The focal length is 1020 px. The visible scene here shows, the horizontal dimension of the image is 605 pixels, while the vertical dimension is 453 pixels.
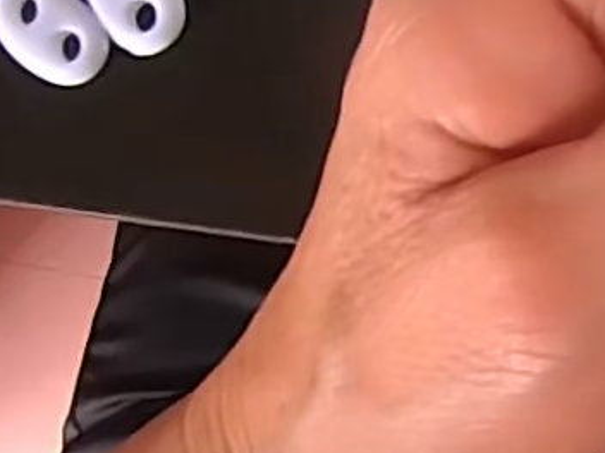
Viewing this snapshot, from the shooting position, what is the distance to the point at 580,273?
9.7cm

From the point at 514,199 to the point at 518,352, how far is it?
0.015 meters

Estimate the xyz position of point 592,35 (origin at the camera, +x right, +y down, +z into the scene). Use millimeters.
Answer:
(31, -21, 109)

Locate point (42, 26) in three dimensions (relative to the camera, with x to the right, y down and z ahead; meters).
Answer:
(-0.047, -0.036, 0.184)

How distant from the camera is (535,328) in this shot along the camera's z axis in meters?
0.099

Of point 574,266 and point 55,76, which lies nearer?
point 574,266

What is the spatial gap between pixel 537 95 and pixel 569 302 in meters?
0.024

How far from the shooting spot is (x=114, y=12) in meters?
0.181

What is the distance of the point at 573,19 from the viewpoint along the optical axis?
0.353ft

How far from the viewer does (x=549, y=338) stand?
99mm

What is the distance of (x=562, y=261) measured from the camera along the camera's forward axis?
97mm

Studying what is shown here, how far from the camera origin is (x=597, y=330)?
0.098m

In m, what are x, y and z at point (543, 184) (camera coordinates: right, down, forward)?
(0.024, -0.004, 0.100)

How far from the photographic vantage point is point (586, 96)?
110 mm

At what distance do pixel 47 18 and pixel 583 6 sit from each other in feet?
0.355

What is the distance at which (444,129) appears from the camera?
11.1 centimetres

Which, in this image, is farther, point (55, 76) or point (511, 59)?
point (55, 76)

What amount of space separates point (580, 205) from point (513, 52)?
20 millimetres
